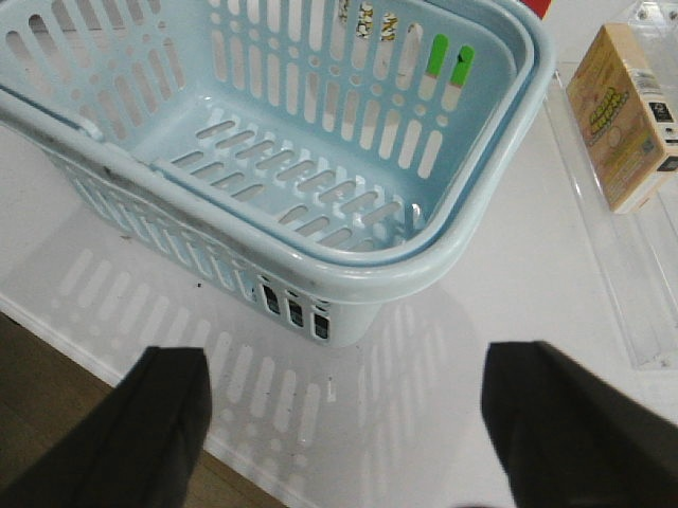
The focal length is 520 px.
What is the direct line distance between pixel (329, 185) and pixel (486, 276), in mm? A rough figure will do. Answer in a sentence. Answer: It comes to 154 mm.
Give the depth of pixel (136, 457) relative to the camera. Use mm. A rough figure will do. Answer in a sentence. Answer: I'd say 77 mm.
How far away does pixel (382, 141) sit from the point where this was shot, in mm? A rough figure will do. Answer in a sentence. Answer: That's 451 mm.
How distant is pixel (288, 100) from pixel (382, 141), in mm? A rough figure will do. Tell me briefly. Answer: Around 93 mm.
Distance of pixel (288, 100) from the lens, in mm? A rough figure will do. Tell me briefly. Answer: Roughly 466 mm from the viewpoint.
Depth estimate for pixel (486, 276), please. Use mm. A rough figure will do. Tell me briefly. Answer: Maybe 432 mm.
Pixel (329, 185) is less than 190 mm from camera, true? Answer: No
